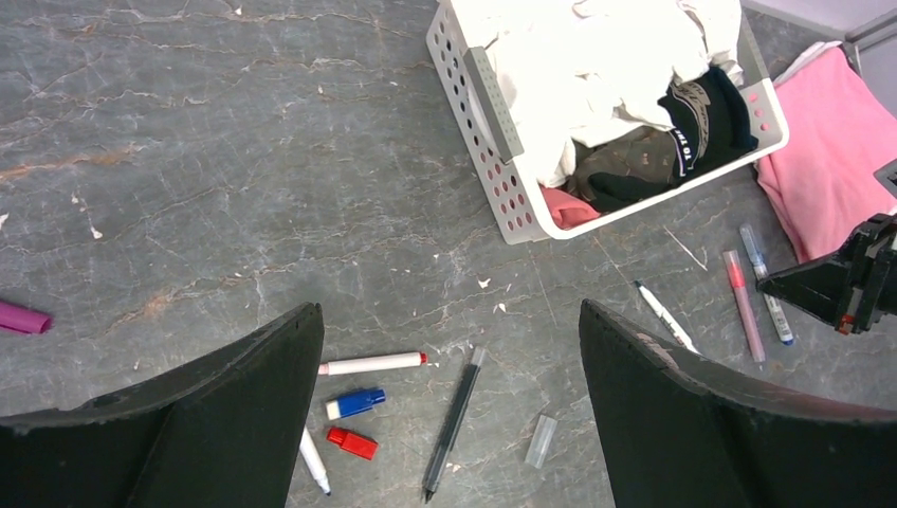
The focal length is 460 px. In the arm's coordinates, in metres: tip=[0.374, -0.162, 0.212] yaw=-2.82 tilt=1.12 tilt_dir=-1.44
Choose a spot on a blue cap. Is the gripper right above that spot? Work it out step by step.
Blue cap: pixel (360, 401)
Going straight down, the gripper lands at: (353, 333)
Error right in the image ≈ 0.005 m
Error up in the image ≈ -0.047 m
Image right, in the arm's axes = (cos(yaw), sin(yaw)) = (cos(-2.82), sin(-2.82)) = (-0.949, -0.316)
Image up, in the arm's axes = (-sin(yaw), cos(yaw)) = (0.316, -0.949)
Move = error right * image right + error up * image up = 0.005 * (-0.949, -0.316) + (-0.047) * (0.316, -0.949) = (-0.020, 0.043) m
Target = tip + move = (0.374, -0.162) + (-0.020, 0.043) = (0.354, -0.119) m
Length of the move = sqrt((-0.020)^2 + 0.043^2) = 0.047 m
Lined up (within 0.02 m)? 0.047 >= 0.02, so no
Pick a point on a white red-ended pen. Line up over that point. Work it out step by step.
White red-ended pen: pixel (403, 360)
Going straight down, the gripper lands at: (353, 333)
Error right in the image ≈ 0.036 m
Error up in the image ≈ -0.019 m
Image right, in the arm's axes = (cos(yaw), sin(yaw)) = (cos(-2.82), sin(-2.82)) = (-0.949, -0.316)
Image up, in the arm's axes = (-sin(yaw), cos(yaw)) = (0.316, -0.949)
Move = error right * image right + error up * image up = 0.036 * (-0.949, -0.316) + (-0.019) * (0.316, -0.949) = (-0.040, 0.007) m
Target = tip + move = (0.374, -0.162) + (-0.040, 0.007) = (0.334, -0.155) m
Length of the move = sqrt((-0.040)^2 + 0.007^2) = 0.041 m
Lined up before the move (within 0.02 m)? 0.041 >= 0.02, so no
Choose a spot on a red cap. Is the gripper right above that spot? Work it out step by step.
Red cap: pixel (353, 443)
Going straight down, the gripper lands at: (353, 333)
Error right in the image ≈ 0.002 m
Error up in the image ≈ -0.074 m
Image right, in the arm's axes = (cos(yaw), sin(yaw)) = (cos(-2.82), sin(-2.82)) = (-0.949, -0.316)
Image up, in the arm's axes = (-sin(yaw), cos(yaw)) = (0.316, -0.949)
Move = error right * image right + error up * image up = 0.002 * (-0.949, -0.316) + (-0.074) * (0.316, -0.949) = (-0.025, 0.070) m
Target = tip + move = (0.374, -0.162) + (-0.025, 0.070) = (0.349, -0.092) m
Length of the move = sqrt((-0.025)^2 + 0.070^2) = 0.074 m
Lined up (within 0.02 m)? 0.074 >= 0.02, so no
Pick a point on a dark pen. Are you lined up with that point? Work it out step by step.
Dark pen: pixel (472, 370)
Going straight down, the gripper lands at: (353, 333)
Error right in the image ≈ 0.093 m
Error up in the image ≈ -0.029 m
Image right, in the arm's axes = (cos(yaw), sin(yaw)) = (cos(-2.82), sin(-2.82)) = (-0.949, -0.316)
Image up, in the arm's axes = (-sin(yaw), cos(yaw)) = (0.316, -0.949)
Move = error right * image right + error up * image up = 0.093 * (-0.949, -0.316) + (-0.029) * (0.316, -0.949) = (-0.097, -0.002) m
Target = tip + move = (0.374, -0.162) + (-0.097, -0.002) = (0.277, -0.164) m
Length of the move = sqrt((-0.097)^2 + (-0.002)^2) = 0.097 m
Lined up (within 0.02 m)? 0.097 >= 0.02, so no
